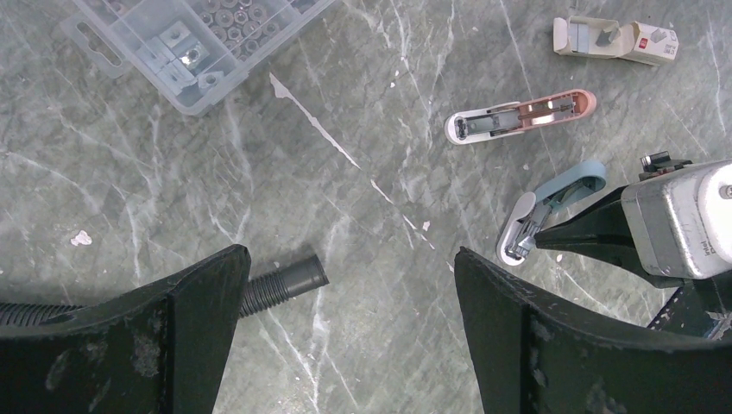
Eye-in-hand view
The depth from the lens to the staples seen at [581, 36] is 34.4 centimetres.
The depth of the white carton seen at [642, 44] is 34.1 centimetres.
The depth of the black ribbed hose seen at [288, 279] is 27.4 centimetres.
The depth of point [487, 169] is 33.5 centimetres.
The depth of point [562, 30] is 33.5 centimetres.
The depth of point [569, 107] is 28.7 centimetres.
